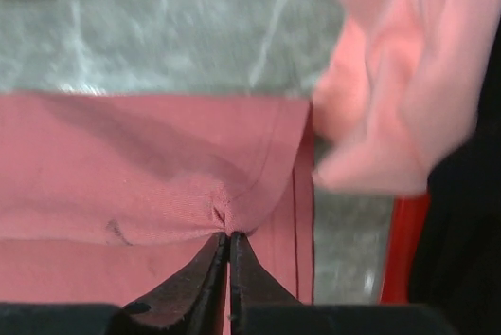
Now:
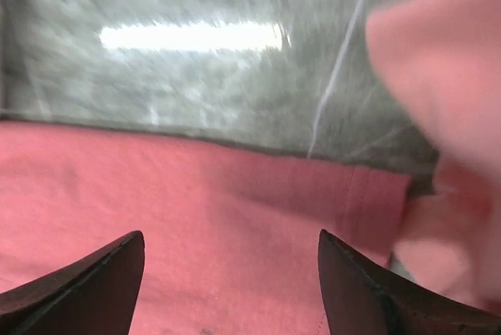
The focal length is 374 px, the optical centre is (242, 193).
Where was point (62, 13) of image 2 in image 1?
out of view
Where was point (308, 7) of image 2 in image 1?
out of view
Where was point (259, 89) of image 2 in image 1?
out of view
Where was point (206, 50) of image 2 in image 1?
out of view
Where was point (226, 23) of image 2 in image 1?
out of view
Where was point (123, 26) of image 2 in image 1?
out of view
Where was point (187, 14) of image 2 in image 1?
out of view
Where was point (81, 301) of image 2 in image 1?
on the gripper
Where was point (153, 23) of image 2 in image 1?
out of view
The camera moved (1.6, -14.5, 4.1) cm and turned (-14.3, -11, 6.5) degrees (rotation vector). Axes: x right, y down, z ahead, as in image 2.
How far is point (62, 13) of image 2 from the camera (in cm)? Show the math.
Match in image 1: out of view, so can't triangulate
Depth by eye: about 16.9 cm
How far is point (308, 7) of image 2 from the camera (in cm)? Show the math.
Match in image 1: out of view, so can't triangulate
Depth by eye: about 13.9 cm
